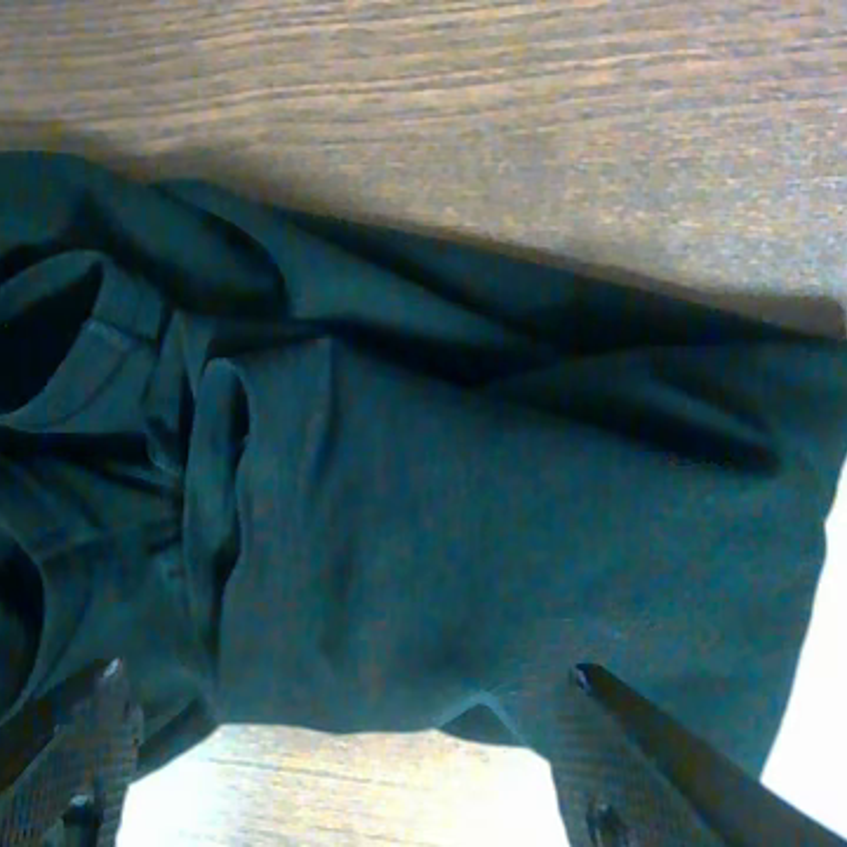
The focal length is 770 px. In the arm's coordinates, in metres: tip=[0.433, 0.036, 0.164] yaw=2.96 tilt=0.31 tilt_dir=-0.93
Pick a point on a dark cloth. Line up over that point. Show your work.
Dark cloth: at (351, 469)
Spot straight below the gripper: (445, 448)
Error right in the picture ~ -0.027 m
Error up in the picture ~ -0.008 m
Picture right, in the arm's axes = (cos(yaw), sin(yaw)) = (cos(2.96), sin(2.96)) = (-0.984, 0.181)
Picture up, in the arm's axes = (-sin(yaw), cos(yaw)) = (-0.181, -0.984)
Move = error right * picture right + error up * picture up = -0.027 * (-0.984, 0.181) + (-0.008) * (-0.181, -0.984) = (0.028, 0.003) m
New position = tip + move = (0.433, 0.036) + (0.028, 0.003) = (0.461, 0.039) m
Length of the move = sqrt(0.028**2 + 0.003**2) = 0.028 m
Lined up to begin with (within 0.02 m)? 0.028 >= 0.02, so no
